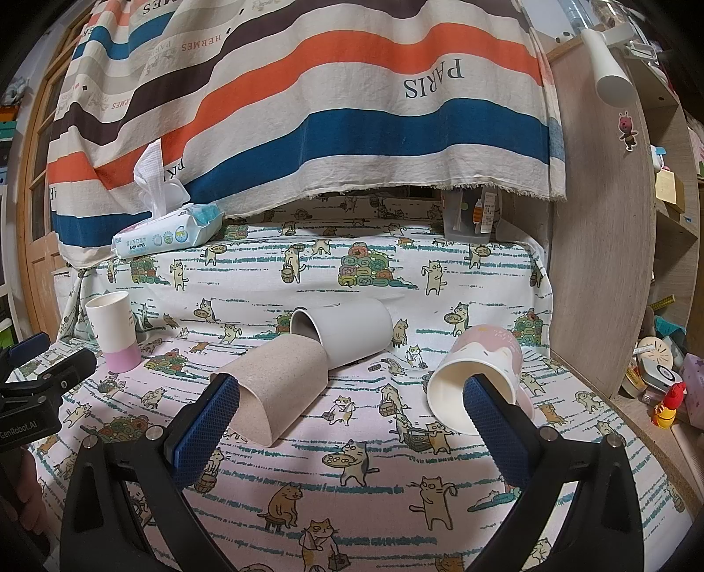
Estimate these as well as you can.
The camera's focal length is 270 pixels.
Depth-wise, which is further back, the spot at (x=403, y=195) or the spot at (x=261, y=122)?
The spot at (x=403, y=195)
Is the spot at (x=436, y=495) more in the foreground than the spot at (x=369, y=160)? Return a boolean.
True
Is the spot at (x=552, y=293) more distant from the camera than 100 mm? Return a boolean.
True
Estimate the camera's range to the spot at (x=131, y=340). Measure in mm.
295 mm
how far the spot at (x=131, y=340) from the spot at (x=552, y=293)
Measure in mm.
651 mm
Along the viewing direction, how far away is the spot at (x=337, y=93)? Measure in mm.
273 mm
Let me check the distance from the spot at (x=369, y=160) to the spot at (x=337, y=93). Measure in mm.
102 mm
